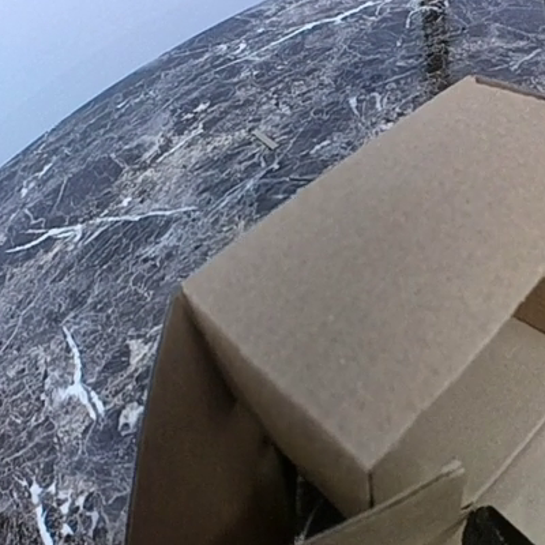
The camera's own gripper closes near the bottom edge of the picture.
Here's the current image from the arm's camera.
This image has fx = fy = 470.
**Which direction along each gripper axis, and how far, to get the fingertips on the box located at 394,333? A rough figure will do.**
1 cm right, then 5 cm up, then 1 cm forward

